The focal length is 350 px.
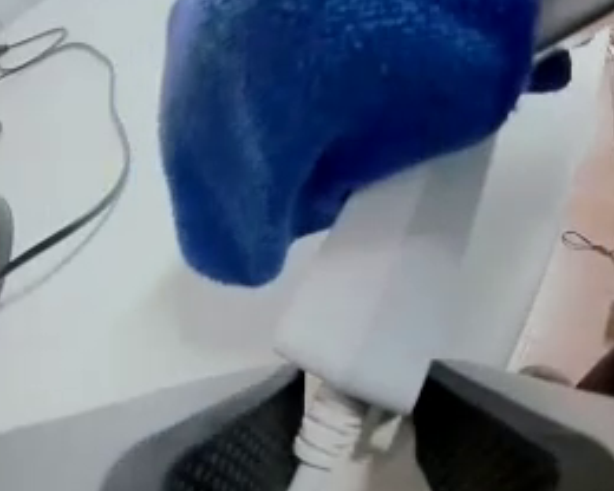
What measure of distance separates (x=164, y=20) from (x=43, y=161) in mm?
175

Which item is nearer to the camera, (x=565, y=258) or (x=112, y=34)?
(x=112, y=34)

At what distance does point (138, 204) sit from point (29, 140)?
0.154 metres

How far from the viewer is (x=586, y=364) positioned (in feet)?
2.232

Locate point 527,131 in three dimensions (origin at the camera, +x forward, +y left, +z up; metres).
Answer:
(0.143, -0.104, 0.052)

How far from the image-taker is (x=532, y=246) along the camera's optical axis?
120 mm

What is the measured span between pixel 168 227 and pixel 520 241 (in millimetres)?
152

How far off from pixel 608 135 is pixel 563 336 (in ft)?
2.426

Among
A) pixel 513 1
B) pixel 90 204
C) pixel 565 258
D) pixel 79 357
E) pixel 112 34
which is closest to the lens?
pixel 513 1

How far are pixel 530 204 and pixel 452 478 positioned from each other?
109 mm

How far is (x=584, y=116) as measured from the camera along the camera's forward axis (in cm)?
13.9

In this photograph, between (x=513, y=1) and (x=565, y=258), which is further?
(x=565, y=258)

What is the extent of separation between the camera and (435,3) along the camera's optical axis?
5.3 centimetres

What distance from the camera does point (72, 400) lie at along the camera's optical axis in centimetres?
13.6

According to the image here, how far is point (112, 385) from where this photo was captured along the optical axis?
13.5 cm

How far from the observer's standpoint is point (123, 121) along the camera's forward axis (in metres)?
0.215

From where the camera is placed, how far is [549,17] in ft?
0.193

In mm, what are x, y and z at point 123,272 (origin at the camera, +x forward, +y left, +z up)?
(159, 84, -14)

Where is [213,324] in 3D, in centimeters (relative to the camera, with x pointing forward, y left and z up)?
(13.8, 3.6, -3.1)

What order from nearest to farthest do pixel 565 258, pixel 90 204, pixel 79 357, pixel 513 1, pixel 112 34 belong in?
pixel 513 1, pixel 79 357, pixel 90 204, pixel 112 34, pixel 565 258

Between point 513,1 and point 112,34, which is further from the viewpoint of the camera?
point 112,34

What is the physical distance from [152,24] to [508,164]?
12.94 inches

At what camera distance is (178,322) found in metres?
0.142
